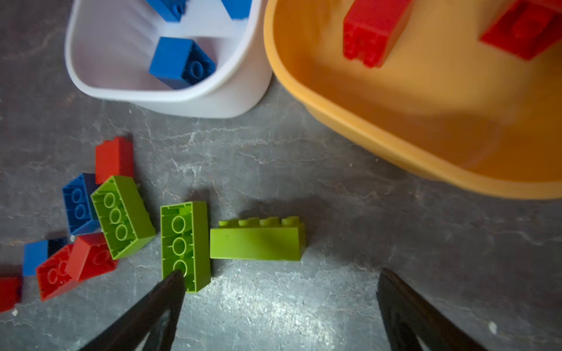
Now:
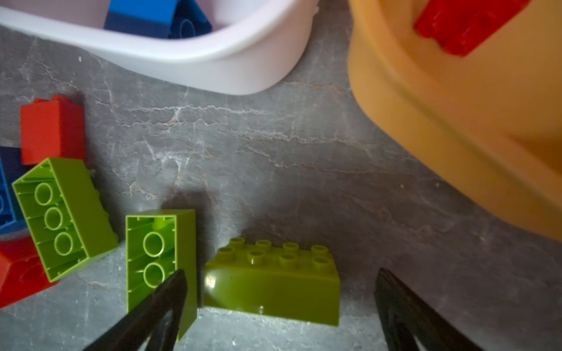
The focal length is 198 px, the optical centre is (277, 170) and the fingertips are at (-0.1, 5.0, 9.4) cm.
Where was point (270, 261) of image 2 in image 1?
[253, 222]
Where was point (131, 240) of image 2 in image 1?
[164, 224]
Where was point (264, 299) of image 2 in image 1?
[250, 247]
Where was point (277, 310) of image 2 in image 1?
[259, 254]
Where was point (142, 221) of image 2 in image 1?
[170, 210]
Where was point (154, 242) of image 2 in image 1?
[179, 223]
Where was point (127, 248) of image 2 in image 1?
[161, 232]
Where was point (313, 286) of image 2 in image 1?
[281, 234]
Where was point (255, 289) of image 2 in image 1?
[244, 241]
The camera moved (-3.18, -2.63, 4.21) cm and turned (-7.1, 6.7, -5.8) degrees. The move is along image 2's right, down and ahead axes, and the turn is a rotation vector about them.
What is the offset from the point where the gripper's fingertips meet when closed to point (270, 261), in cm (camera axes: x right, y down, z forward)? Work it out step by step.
In image 1: (253, 222)
Lens distortion: small
Without the rotation = (253, 222) rotated by (7.1, -6.7, 5.8) degrees = (226, 194)
Parallax in y = 194 − 261 = -67 px
Pixels from centre = 194 − 170 = 24 px
Depth = (focal length × move down − pixels from centre × move ahead) / parallax = (198 × (-2.63) − 24 × 4.21) / (-67) = (-520.74 − 101.04) / (-67) = -621.78 / (-67) = 9.3 cm
Right of the camera ≈ -0.3 cm
Down from the camera ≈ 4.0 cm
From the fingertips = (right, down, depth) − fingertips = (-0.3, 4.0, 9.3) − (-0.1, 5.0, 9.4) = (-0.2, -1.0, -0.1) cm
Between the fingers? maybe
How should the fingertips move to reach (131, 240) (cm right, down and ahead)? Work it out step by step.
In image 1: (164, 224)
Lens distortion: small
Without the rotation = (164, 224) rotated by (7.1, -6.7, 5.8) degrees = (130, 188)
Parallax in y = 188 − 240 = -52 px
Pixels from centre = 188 − 170 = 18 px
Depth = (focal length × move down − pixels from centre × move ahead) / parallax = (198 × (-2.63) − 18 × 4.21) / (-52) = (-520.74 − 75.78) / (-52) = -596.52 / (-52) = 11.5 cm
Right of the camera ≈ -8.5 cm
Down from the camera ≈ 3.9 cm
From the fingertips = (right, down, depth) − fingertips = (-8.5, 3.9, 11.5) − (-0.1, 5.0, 9.4) = (-8.4, -1.1, 2.1) cm
Between the fingers? no
